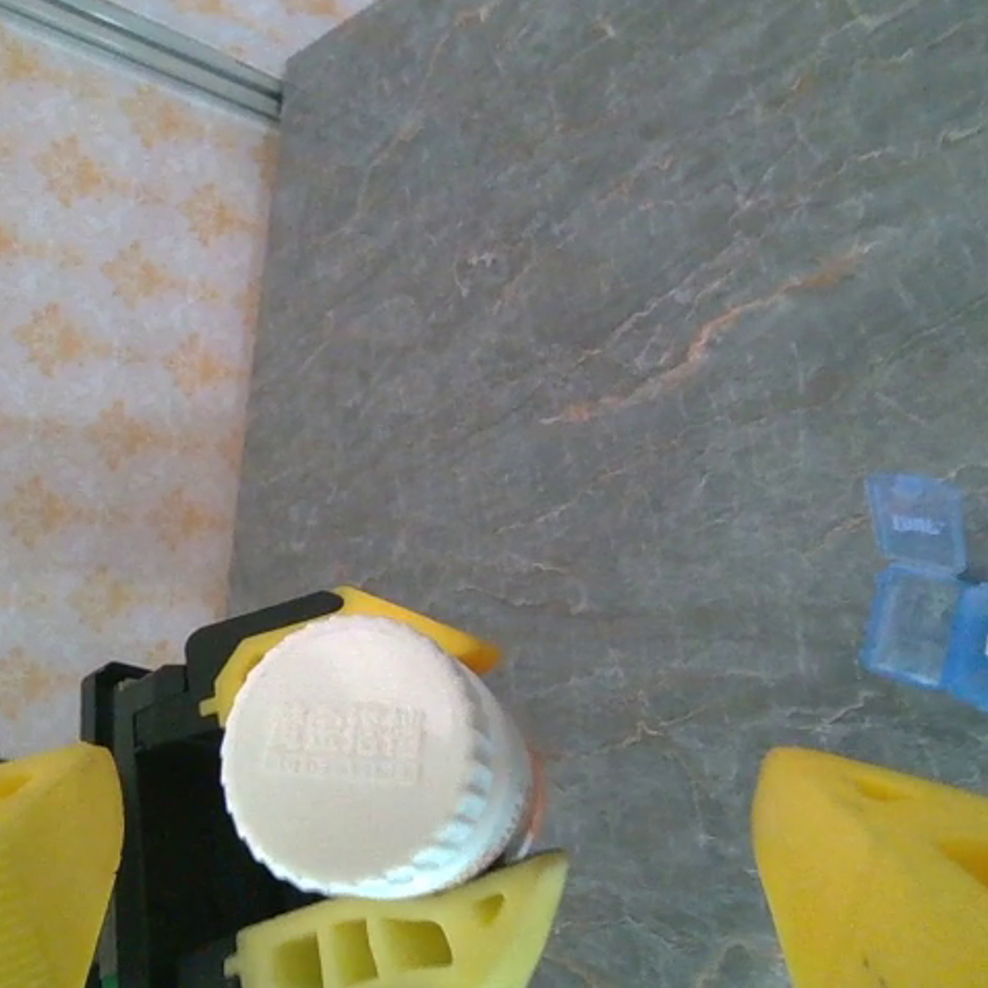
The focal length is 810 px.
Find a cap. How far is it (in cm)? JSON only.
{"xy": [365, 757], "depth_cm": 12.3}
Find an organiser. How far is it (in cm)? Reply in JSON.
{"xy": [976, 626], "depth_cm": 26.2}
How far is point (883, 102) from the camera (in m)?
0.320
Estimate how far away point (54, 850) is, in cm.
7.8
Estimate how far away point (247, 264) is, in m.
0.775
